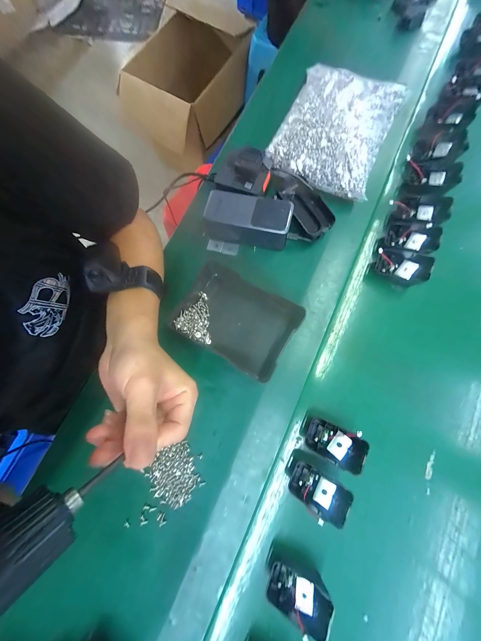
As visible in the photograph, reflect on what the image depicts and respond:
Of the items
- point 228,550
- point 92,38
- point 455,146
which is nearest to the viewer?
point 228,550

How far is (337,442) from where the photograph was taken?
27.8cm

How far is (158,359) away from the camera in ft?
0.64

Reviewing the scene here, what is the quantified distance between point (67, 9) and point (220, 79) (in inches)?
48.84

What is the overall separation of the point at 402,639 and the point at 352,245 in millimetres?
510

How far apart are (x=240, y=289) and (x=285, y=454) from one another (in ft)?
0.82

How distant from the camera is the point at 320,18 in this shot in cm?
67.8

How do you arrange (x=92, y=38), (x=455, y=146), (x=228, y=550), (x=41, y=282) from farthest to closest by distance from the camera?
(x=92, y=38) > (x=455, y=146) > (x=228, y=550) > (x=41, y=282)

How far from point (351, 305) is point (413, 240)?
139 mm

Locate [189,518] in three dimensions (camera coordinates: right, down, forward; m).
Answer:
(-0.065, 0.256, 0.275)

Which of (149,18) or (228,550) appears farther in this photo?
(149,18)

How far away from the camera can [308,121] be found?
0.33 m

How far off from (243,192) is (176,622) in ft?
1.87

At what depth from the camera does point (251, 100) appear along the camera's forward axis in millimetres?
1021

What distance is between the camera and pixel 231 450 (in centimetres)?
29.4

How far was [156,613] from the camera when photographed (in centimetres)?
25.5

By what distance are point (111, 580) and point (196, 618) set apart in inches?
4.52

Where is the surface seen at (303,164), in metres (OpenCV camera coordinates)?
(0.100, -0.249, 0.339)

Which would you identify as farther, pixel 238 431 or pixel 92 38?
pixel 92 38

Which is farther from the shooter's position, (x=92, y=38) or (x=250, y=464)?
(x=92, y=38)

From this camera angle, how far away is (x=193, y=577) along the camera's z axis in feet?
0.86

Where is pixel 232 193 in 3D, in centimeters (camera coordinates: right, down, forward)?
(-1.2, -19.1, 32.2)

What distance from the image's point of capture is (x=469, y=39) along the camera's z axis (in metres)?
0.41
